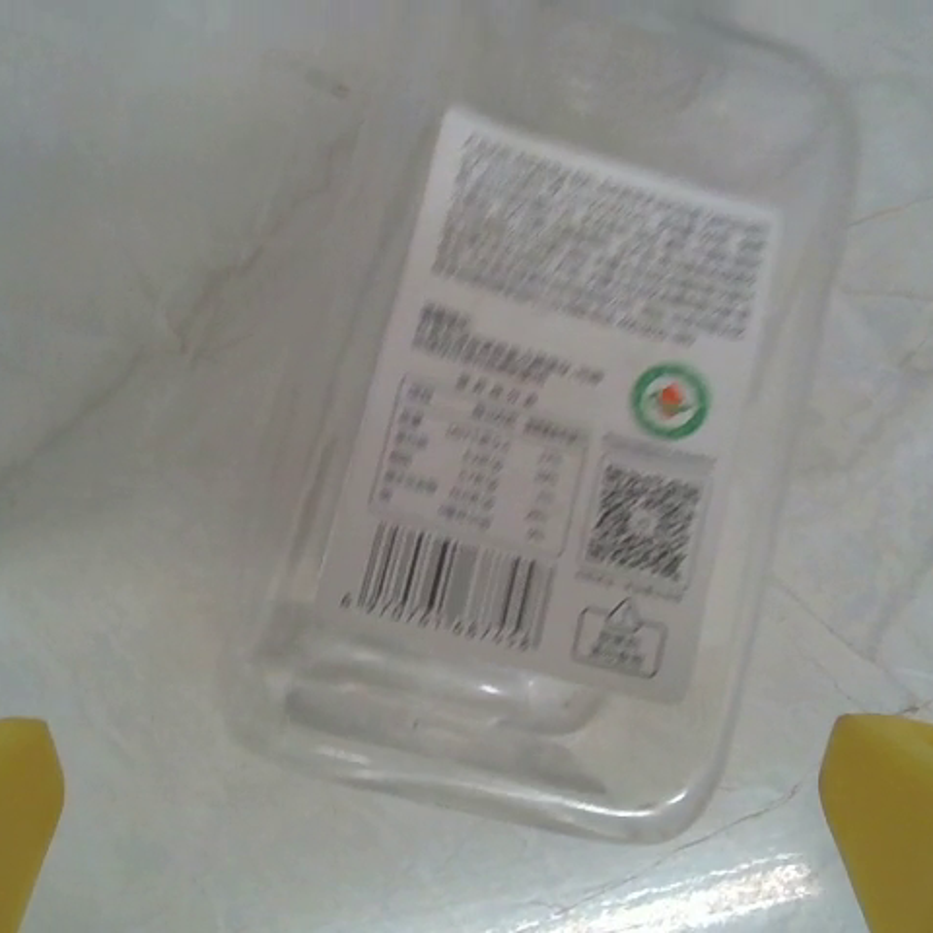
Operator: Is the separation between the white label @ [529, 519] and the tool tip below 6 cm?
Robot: Yep.
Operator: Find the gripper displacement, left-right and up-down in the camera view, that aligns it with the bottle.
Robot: 1.6 cm right / 2.8 cm up.
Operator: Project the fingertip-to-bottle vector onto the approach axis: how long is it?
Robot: 4.5 cm.
